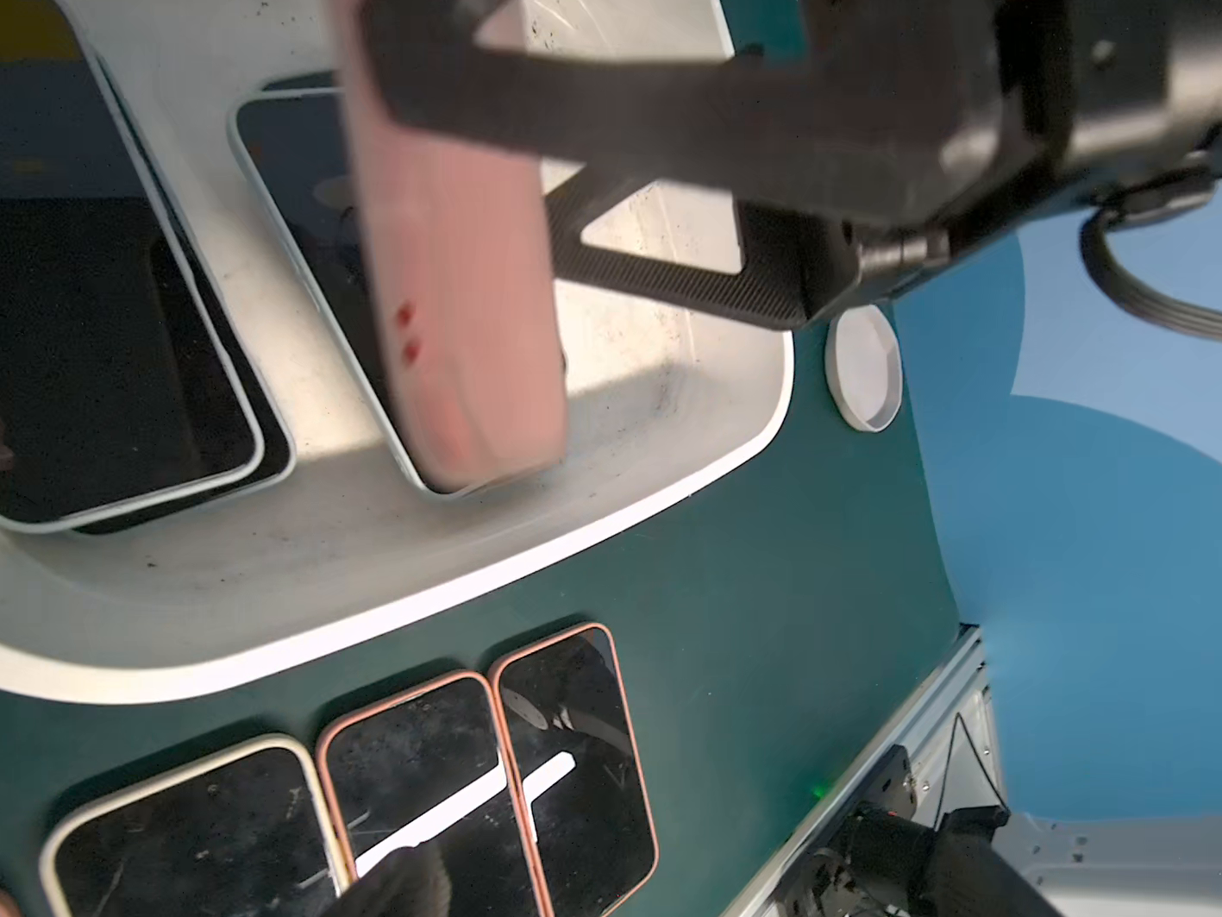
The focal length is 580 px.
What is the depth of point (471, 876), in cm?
27.5
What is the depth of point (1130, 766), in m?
0.621
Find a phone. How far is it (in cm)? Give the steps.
Pixel: (568, 734)
Edge pixels: (546, 640), (610, 912)
Apparent size = √((610 − 546)² + (912 − 640)²) = 279 px
Real size ≈ 15.2 cm
Distance from the camera = focal length × real size ÷ apparent size = 580 × 15.2 ÷ 279 = 31.6 cm
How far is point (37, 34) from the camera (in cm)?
17.8
